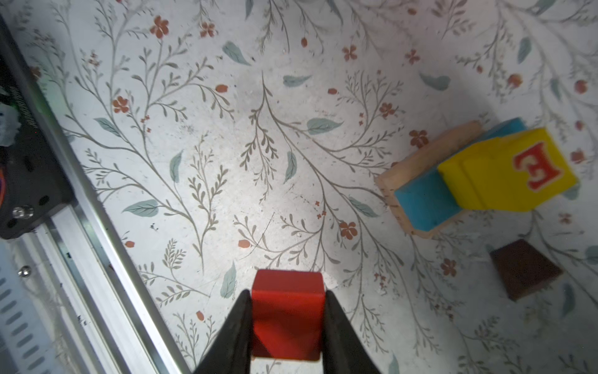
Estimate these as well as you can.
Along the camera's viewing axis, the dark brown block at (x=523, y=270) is 6.3 in out.
